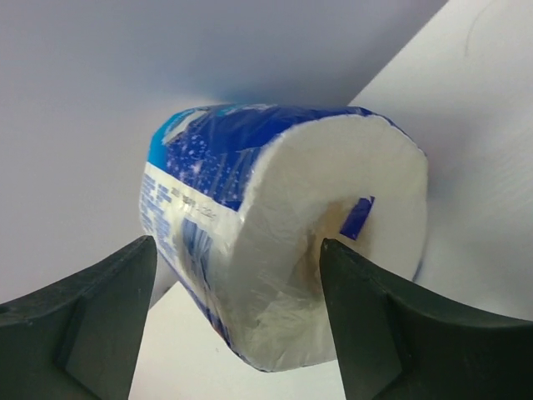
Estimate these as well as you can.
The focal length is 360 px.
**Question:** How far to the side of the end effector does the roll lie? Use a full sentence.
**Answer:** The arm's lateral step to align the jaws with the roll is 1 centimeter to the right.

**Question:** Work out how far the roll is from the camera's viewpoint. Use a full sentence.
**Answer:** The roll sits 11 centimeters from the camera.

